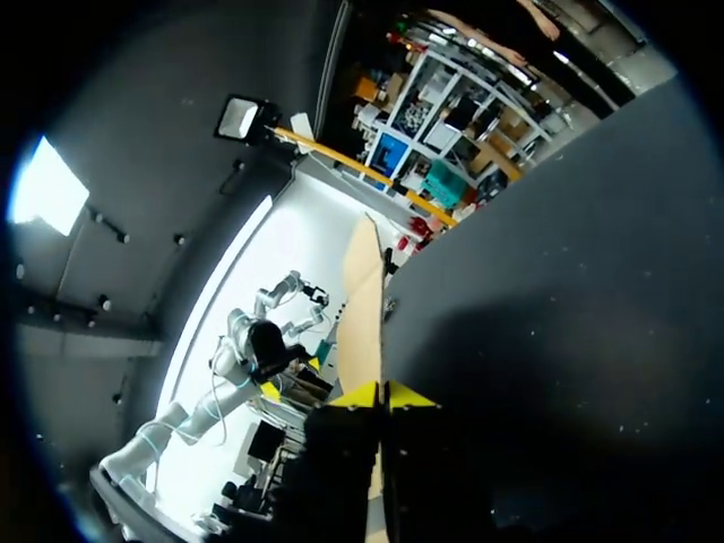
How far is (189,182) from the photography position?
2.02m

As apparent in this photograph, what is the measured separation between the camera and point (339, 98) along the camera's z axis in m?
2.59

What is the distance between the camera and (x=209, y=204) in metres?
2.69

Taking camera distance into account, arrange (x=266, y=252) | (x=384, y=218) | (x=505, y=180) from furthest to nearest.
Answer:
(x=384, y=218)
(x=266, y=252)
(x=505, y=180)

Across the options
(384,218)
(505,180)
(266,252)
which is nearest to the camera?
(505,180)

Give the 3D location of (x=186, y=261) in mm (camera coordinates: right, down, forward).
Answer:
(-2914, -437, 2689)

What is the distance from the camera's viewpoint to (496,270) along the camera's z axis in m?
0.28

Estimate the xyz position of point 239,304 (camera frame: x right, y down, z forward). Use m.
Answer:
(-1.977, 0.199, 2.939)

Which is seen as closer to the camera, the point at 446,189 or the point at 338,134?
the point at 446,189

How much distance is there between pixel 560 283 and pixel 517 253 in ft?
0.30

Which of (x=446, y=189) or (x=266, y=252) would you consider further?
(x=266, y=252)

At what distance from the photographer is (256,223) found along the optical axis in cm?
303.3

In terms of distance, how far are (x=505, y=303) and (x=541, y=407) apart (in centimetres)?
13.0

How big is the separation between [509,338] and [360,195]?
3.72 m

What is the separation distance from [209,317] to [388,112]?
3.55 metres

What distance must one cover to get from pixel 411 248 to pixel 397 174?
4.010 ft

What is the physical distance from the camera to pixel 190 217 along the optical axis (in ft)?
7.95

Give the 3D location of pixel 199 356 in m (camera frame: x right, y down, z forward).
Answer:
(-2.589, 0.955, 2.608)

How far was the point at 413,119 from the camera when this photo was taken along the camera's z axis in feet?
6.95

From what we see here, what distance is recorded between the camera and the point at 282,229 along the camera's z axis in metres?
3.32

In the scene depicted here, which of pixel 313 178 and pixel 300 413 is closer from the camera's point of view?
pixel 300 413

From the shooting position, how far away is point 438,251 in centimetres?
54.7

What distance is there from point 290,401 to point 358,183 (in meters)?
3.24
